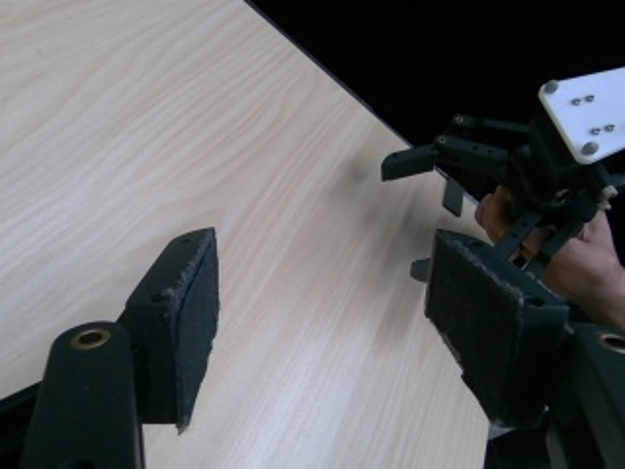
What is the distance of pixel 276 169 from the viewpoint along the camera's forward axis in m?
0.32

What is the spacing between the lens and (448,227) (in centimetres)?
39.1

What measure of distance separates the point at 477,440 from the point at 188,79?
0.33m

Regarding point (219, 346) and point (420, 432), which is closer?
point (219, 346)

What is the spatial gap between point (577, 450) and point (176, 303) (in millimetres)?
65

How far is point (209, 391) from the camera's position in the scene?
212 millimetres

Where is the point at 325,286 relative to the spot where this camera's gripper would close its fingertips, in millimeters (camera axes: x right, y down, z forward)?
(5, 27, 171)

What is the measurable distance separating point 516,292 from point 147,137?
251mm

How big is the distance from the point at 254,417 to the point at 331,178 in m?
0.19

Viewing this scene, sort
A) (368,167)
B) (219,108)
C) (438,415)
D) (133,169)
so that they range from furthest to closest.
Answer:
(368,167) → (219,108) → (438,415) → (133,169)

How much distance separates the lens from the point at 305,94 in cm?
37.8

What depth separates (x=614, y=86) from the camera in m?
0.24

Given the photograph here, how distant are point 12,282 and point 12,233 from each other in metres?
0.03

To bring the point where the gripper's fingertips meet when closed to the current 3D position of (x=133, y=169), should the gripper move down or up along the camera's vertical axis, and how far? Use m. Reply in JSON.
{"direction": "up", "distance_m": 0.047}

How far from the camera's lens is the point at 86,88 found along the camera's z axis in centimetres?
26.0

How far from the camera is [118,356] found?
0.199 ft

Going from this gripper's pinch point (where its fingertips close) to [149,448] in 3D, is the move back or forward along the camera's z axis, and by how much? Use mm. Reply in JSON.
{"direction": "forward", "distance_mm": 72}

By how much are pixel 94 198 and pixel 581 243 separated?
1.076ft

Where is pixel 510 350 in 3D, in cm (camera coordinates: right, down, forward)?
(3.3, 1.9, 7.2)

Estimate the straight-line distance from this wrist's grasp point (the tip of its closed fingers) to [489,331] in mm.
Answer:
47

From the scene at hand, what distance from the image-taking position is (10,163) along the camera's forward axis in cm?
21.3

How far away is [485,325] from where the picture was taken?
0.08 meters

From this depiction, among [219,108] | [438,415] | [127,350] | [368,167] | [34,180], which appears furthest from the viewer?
[368,167]

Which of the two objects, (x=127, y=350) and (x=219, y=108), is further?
(x=219, y=108)

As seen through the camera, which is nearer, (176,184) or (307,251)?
(176,184)

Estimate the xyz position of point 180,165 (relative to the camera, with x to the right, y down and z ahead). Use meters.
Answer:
(-0.086, -0.045, 0.271)

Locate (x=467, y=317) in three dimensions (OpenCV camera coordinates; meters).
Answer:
(0.030, 0.016, 0.085)
